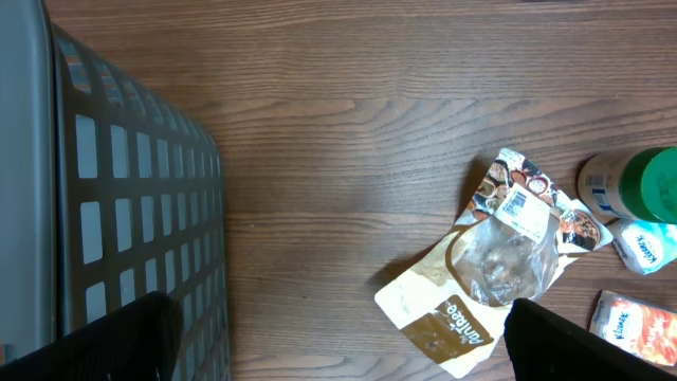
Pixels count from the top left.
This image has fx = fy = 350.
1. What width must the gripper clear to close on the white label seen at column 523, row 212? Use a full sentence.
A grasp on the white label seen at column 523, row 212 requires a jaw opening of about 4.9 cm.
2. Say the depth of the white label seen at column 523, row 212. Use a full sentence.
From the viewpoint of this photo, the white label seen at column 523, row 212 is 32.1 cm away.
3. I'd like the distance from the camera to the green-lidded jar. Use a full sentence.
The depth of the green-lidded jar is 29.3 cm.
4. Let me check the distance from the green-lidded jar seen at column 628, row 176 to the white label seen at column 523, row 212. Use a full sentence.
As the crow flies, the green-lidded jar seen at column 628, row 176 to the white label seen at column 523, row 212 is 8.8 cm.
